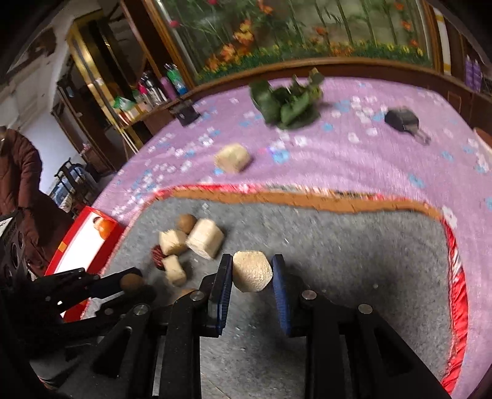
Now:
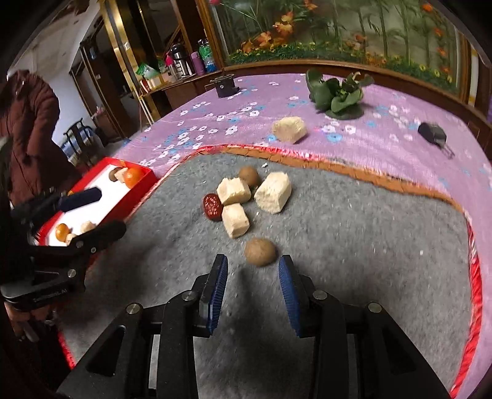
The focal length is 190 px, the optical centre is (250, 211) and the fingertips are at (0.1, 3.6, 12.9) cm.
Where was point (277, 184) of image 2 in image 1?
[202, 234]
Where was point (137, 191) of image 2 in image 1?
[110, 242]
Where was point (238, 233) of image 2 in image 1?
[177, 283]
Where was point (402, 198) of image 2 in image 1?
[354, 220]
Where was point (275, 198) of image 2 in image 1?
[201, 248]
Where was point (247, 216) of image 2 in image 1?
[183, 266]
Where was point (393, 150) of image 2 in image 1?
[350, 154]
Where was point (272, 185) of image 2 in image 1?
[197, 235]
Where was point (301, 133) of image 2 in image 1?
[244, 160]
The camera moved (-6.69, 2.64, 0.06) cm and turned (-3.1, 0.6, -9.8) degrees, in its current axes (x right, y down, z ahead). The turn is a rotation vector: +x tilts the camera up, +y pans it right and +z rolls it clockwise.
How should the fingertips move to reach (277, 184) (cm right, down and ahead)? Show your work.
In image 1: (202, 234)
Lens distortion: small
Corrected for the turn = (202, 234) rotated by (3.1, -0.6, 9.8) degrees = (198, 215)
Shift in x = 198 - 277 = -79 px
Pixels from centre = 198 - 250 = -52 px
Depth = (focal length · move right - pixels from centre · move ahead) / shift = (190 · (-6.69) - (-52) · 0.06) / (-79) = (-1271.1 - (-3.12)) / (-79) = -1267.98 / (-79) = 16.1 cm
Right of the camera = (x - centre x) · depth / focal length = (277 - 250) · 16.1 / 190 = 2.3 cm
Down from the camera = (y - centre y) · depth / focal length = (184 - 211) · 16.1 / 190 = -2.3 cm
From the fingertips = (right, down, depth) - fingertips = (2.3, -2.3, 16.1) - (0.1, 3.6, 12.9) = (2.2, -5.9, 3.2) cm
Between the fingers? no
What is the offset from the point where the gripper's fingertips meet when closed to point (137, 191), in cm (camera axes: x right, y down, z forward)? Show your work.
In image 1: (110, 242)
Lens distortion: too large to triangulate
Depth by eye ≈ 21.8 cm
Right of the camera ≈ -14.9 cm
Down from the camera ≈ -2.7 cm
From the fingertips = (right, down, depth) - fingertips = (-14.9, -2.7, 21.8) - (0.1, 3.6, 12.9) = (-15.0, -6.3, 8.9) cm
Between the fingers? no
